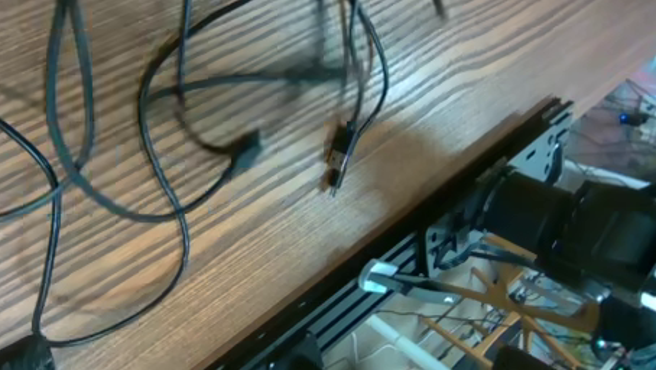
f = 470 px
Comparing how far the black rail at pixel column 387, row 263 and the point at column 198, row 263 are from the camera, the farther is the black rail at pixel column 387, row 263.
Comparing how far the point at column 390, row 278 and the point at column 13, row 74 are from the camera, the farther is the point at column 390, row 278.
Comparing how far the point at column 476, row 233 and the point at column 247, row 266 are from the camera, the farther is the point at column 476, row 233.
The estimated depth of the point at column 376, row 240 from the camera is 0.410 m.
